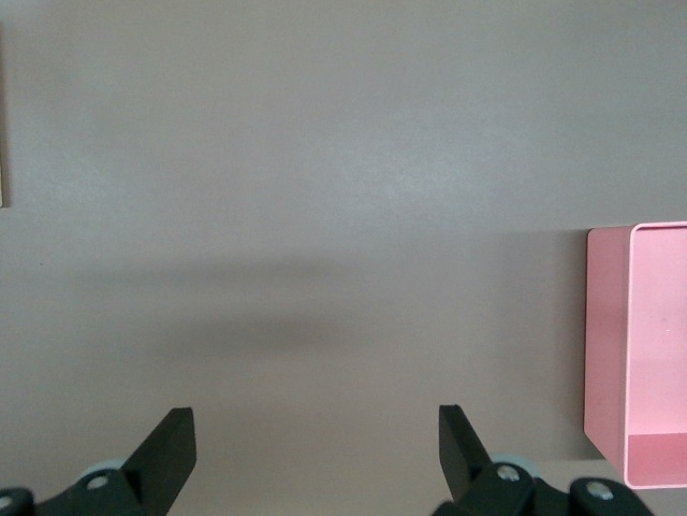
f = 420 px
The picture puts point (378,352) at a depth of 57.5 centimeters.
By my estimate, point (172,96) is 53.8 centimeters from the camera.
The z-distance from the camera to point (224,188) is 55.1 centimeters.
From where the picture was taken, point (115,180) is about 55.0 centimeters away.
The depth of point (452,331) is 57.2 centimeters.
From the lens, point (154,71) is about 53.5 centimeters away.
